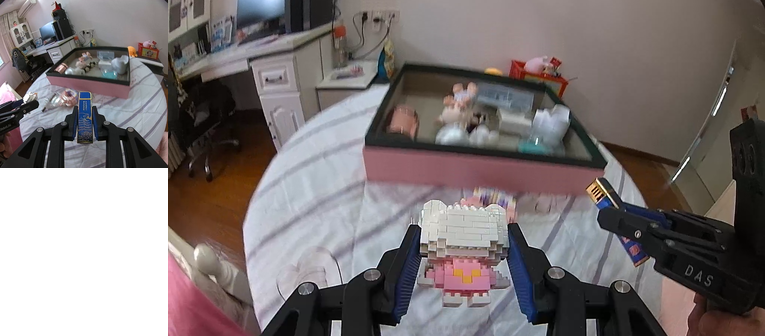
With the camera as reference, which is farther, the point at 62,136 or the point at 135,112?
the point at 135,112

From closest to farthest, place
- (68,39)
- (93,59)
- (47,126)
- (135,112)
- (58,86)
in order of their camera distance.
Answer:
(135,112) < (47,126) < (58,86) < (93,59) < (68,39)

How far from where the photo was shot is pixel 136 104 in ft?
0.536

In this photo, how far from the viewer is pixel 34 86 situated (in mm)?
330

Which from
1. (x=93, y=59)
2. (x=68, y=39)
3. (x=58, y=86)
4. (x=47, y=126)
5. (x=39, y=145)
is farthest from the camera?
(x=68, y=39)

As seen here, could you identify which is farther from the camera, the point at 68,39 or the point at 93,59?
the point at 68,39

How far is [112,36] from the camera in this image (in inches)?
42.98

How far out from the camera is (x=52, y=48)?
1105 millimetres

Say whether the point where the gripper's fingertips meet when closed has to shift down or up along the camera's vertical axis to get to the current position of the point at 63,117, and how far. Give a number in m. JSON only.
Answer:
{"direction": "down", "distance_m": 0.041}

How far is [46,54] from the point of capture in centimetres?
200.5

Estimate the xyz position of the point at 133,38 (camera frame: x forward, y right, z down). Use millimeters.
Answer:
(946, 795, -743)

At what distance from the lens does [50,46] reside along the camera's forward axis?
109.5 cm

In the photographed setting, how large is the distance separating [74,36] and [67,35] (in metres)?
0.153

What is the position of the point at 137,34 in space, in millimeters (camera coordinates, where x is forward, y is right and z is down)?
(865, 835, -796)

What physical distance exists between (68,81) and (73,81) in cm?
2.2

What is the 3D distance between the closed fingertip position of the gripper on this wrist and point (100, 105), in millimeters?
77

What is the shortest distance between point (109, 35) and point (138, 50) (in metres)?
0.537

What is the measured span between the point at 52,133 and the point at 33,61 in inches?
78.49

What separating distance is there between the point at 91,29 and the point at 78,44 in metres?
0.369

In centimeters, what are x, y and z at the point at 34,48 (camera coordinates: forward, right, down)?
(189.2, -146.3, -108.2)

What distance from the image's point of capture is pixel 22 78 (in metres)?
1.910

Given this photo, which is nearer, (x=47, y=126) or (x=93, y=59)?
(x=47, y=126)

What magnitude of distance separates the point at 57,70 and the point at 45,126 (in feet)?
0.649

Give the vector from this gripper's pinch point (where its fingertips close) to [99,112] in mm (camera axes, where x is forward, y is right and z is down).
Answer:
(52, 35, 23)

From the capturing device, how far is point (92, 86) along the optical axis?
21.2 cm

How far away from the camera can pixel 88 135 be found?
0.083 meters

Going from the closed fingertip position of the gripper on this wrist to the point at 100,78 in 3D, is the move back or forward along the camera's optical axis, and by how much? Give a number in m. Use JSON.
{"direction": "forward", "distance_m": 0.057}
